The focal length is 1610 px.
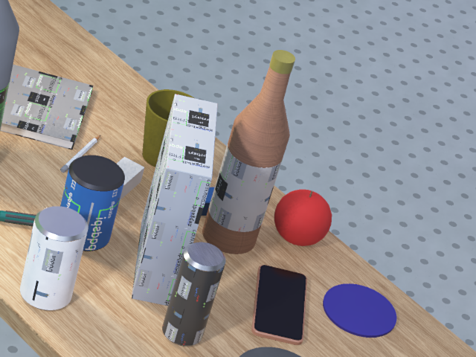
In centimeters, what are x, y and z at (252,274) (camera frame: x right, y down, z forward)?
(2.0, 13.0, 217.5)

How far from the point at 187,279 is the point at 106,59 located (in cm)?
64.1

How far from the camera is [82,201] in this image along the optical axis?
207.7 centimetres

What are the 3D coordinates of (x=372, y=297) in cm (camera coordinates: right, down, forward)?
(18.2, 16.1, 219.2)

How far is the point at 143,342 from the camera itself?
79.42 inches

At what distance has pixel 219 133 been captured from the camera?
387.6 centimetres

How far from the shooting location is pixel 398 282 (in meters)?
3.580

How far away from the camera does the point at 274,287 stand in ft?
7.059

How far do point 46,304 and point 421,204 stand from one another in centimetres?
195.7

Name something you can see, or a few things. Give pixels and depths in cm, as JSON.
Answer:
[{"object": "phone", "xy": [280, 305], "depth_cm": 212.5}, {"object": "pencil", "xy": [80, 153], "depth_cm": 228.6}]

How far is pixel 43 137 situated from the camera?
2296 millimetres

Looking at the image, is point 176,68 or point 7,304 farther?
point 176,68

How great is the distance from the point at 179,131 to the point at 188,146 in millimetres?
32

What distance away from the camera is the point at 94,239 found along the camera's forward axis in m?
2.116

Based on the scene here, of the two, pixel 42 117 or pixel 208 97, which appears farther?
pixel 208 97

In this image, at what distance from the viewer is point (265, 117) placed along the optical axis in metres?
2.084

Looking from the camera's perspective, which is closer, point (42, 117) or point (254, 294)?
point (254, 294)

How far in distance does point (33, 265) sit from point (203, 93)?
204.6 cm
